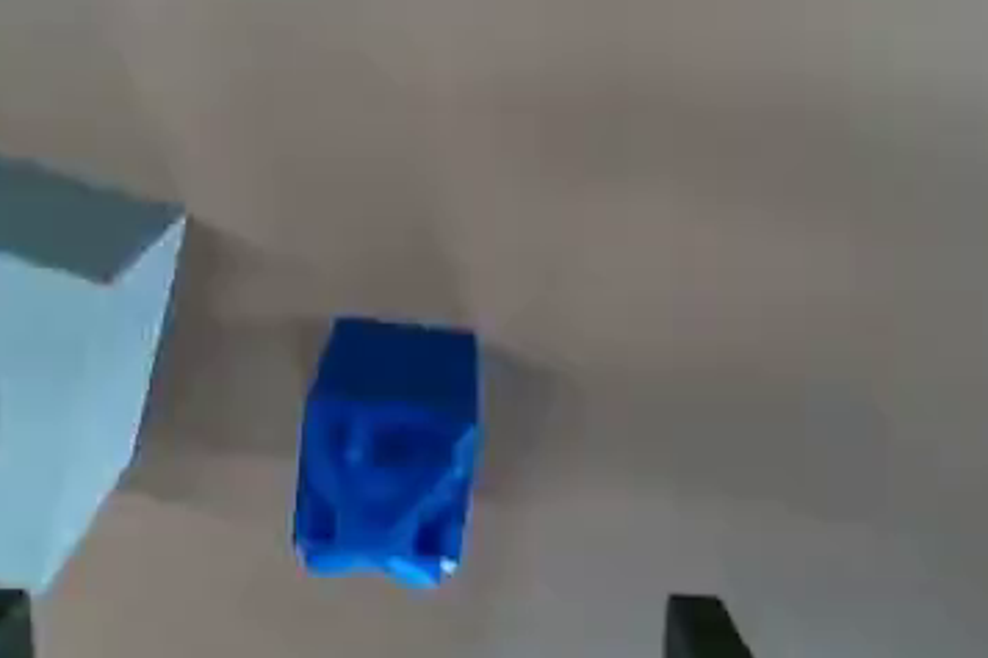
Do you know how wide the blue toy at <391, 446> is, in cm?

4.5 centimeters

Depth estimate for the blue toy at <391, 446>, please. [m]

0.275 meters

